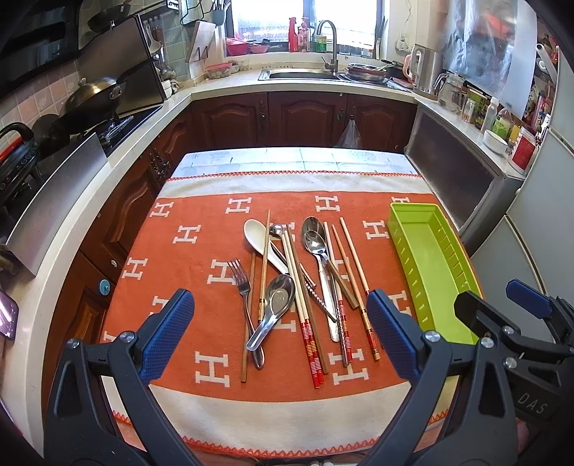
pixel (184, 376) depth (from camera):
9 in
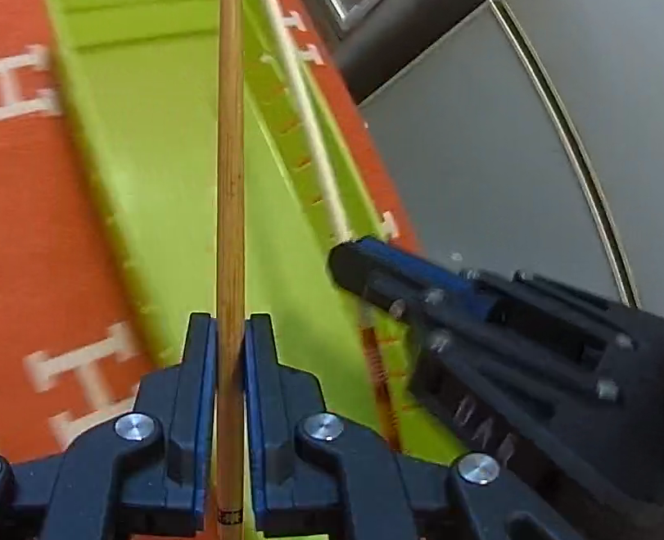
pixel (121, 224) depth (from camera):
8 in
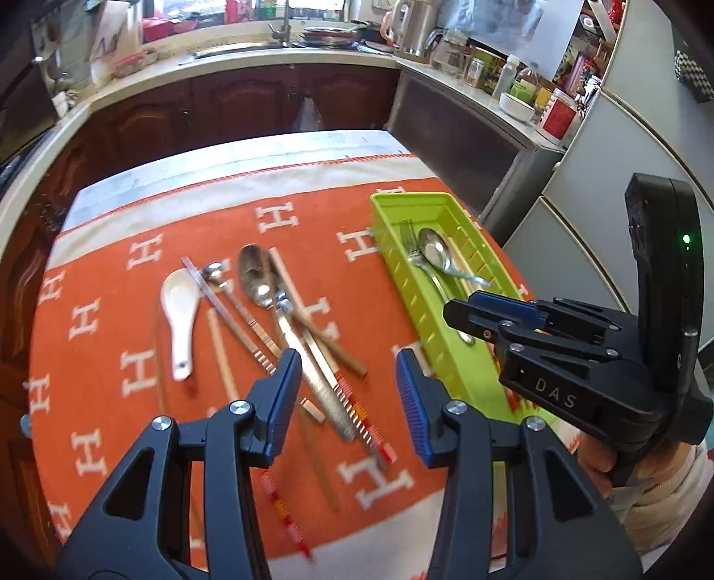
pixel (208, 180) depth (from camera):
14 in
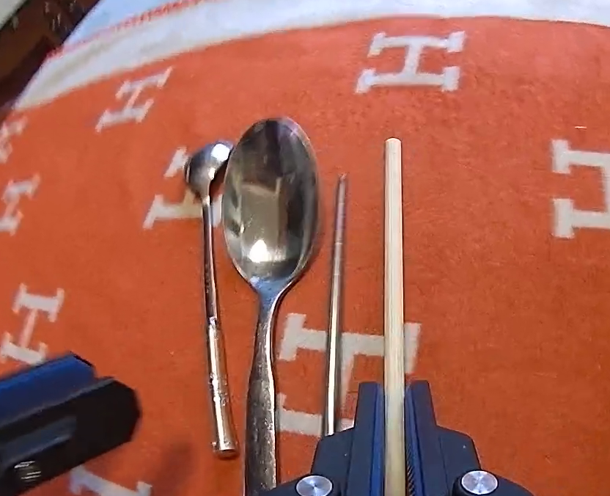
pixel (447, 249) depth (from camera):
6 in
